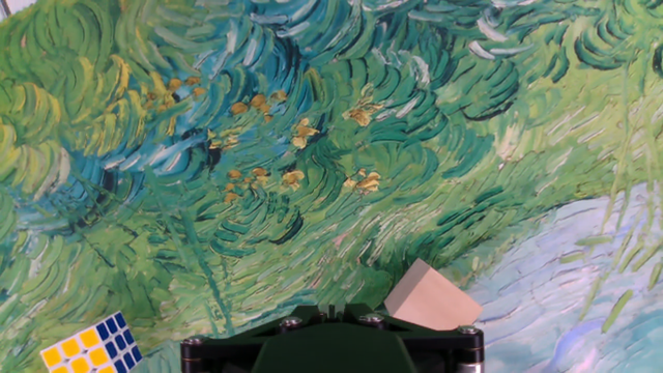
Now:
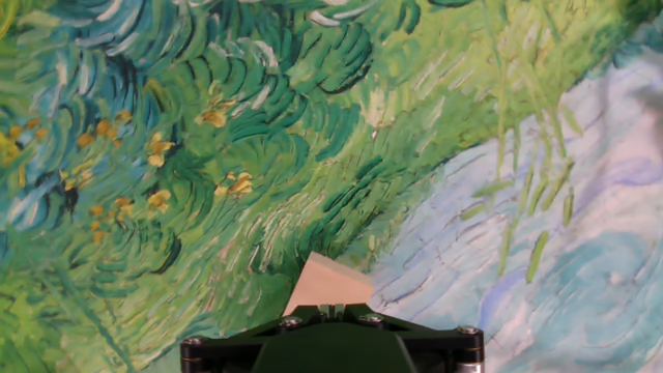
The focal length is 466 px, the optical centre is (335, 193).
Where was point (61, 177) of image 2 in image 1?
[208, 136]
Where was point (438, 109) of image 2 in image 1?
[564, 157]
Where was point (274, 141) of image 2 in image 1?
[408, 150]
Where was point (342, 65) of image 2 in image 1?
[487, 96]
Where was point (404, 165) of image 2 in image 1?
[521, 200]
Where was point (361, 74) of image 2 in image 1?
[502, 108]
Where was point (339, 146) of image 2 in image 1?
[466, 169]
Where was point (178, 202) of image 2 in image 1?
[309, 184]
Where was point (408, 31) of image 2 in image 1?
[554, 80]
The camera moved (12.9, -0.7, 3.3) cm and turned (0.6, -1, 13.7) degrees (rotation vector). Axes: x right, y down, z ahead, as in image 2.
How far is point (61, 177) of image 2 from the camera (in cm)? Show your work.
In image 1: (208, 136)
Lens distortion: small
Corrected for the turn = (208, 136) rotated by (-0.6, 1, -13.7) degrees = (207, 172)
Parallax in x = 207 - 61 = 146 px
Pixels from centre = 207 - 335 = -128 px
Depth = (focal length * move right - pixels from centre * move ahead) / parallax = (466 * 12.9 - (-128) * 3.3) / 146 = (6011.4 - (-422.4)) / 146 = 6433.8 / 146 = 44.1 cm
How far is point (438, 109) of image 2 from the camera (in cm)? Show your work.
In image 1: (564, 157)
Lens distortion: small
Corrected for the turn = (564, 157) rotated by (-0.6, 1, -13.7) degrees = (559, 107)
Parallax in x = 559 - 438 = 121 px
Pixels from centre = 559 - 335 = 224 px
Depth = (focal length * move right - pixels from centre * move ahead) / parallax = (466 * 12.9 - 224 * 3.3) / 121 = (6011.4 - 739.2) / 121 = 5272.2 / 121 = 43.6 cm
